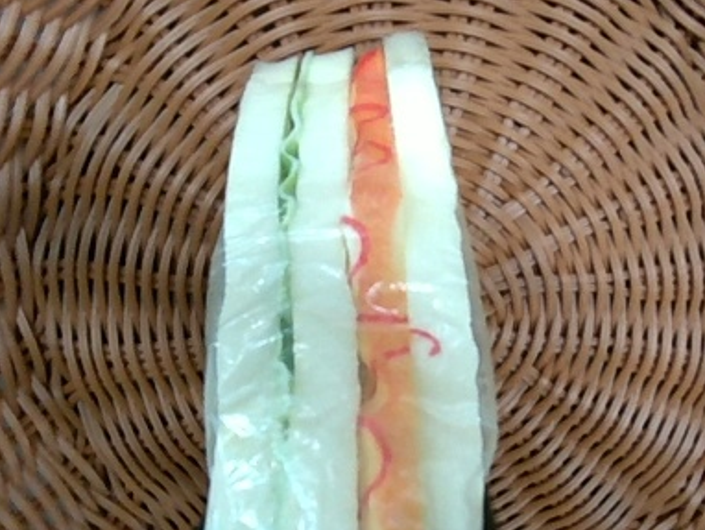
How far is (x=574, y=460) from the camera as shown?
0.221 meters

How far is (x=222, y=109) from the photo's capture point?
0.684 feet

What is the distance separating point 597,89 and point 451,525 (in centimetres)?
13.6

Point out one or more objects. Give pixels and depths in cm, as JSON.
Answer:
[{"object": "wrapped sandwich", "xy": [342, 392], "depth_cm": 13.0}, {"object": "basket weave", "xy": [702, 207], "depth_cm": 20.7}]

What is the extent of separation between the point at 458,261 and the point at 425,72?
4.8 cm

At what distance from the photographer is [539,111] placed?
20.3 centimetres

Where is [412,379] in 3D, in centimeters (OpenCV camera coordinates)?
(1.1, 2.1, 13.2)

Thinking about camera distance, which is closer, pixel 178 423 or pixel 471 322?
pixel 471 322

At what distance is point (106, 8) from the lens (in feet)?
0.644

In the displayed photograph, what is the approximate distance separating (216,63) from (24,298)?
8.8 cm

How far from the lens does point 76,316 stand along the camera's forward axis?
0.218m

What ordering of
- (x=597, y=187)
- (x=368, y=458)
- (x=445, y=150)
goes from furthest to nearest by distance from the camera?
1. (x=597, y=187)
2. (x=445, y=150)
3. (x=368, y=458)

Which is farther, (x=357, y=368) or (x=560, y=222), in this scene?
(x=560, y=222)

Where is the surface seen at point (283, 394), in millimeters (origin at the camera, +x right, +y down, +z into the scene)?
(-12, 24, 131)

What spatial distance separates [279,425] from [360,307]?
0.027 metres

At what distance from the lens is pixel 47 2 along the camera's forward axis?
185 mm

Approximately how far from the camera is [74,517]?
0.217m

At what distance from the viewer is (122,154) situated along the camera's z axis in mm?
211
